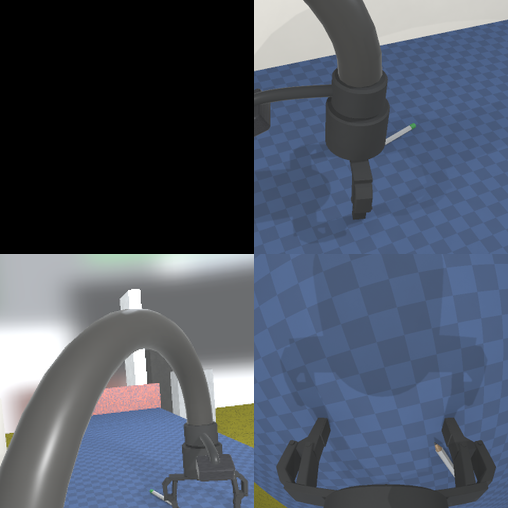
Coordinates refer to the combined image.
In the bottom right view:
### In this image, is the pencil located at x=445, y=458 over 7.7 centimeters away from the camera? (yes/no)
yes

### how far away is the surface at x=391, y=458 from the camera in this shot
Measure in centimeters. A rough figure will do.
18 centimeters

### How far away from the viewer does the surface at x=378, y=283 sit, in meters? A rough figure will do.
0.10 meters

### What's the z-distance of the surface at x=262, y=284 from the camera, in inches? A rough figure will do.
4 inches

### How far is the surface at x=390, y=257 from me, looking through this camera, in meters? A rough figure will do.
0.09 meters

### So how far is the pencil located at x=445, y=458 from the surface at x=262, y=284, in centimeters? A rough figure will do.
24 centimeters

